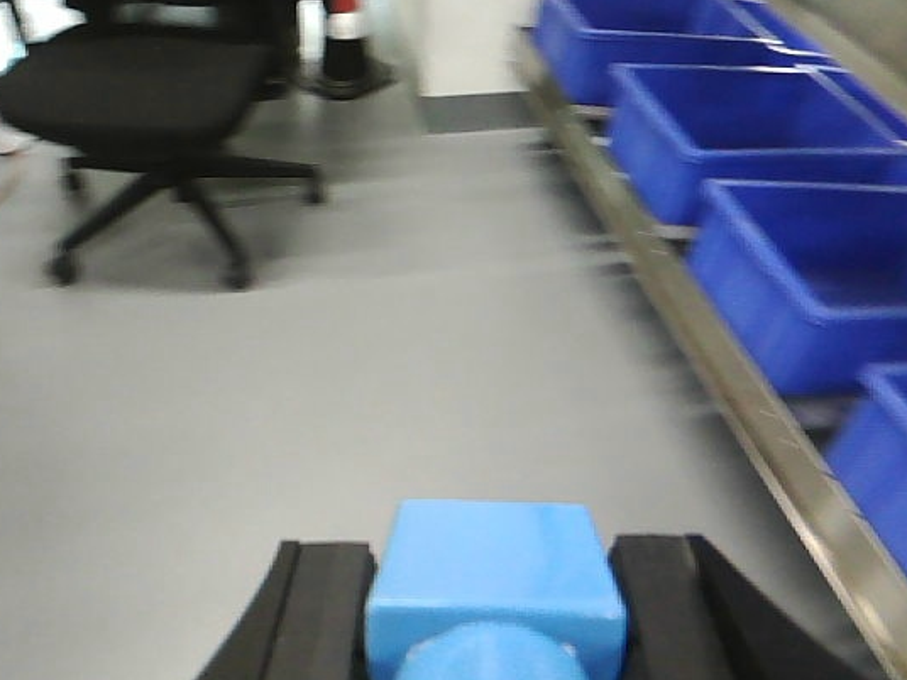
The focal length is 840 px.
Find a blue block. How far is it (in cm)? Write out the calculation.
Location: (516, 562)
Edge pixels: (369, 598), (623, 604)
Span in pixels = sqrt((623 - 369)**2 + (604 - 598)**2) = 254 px
Physical span ~ 3.1 cm
Depth = focal length * physical span / span in pixels = 840 * 3.1 / 254 = 10.3 cm
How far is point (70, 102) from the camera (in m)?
1.62
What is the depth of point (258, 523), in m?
1.43
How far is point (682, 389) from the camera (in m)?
1.72
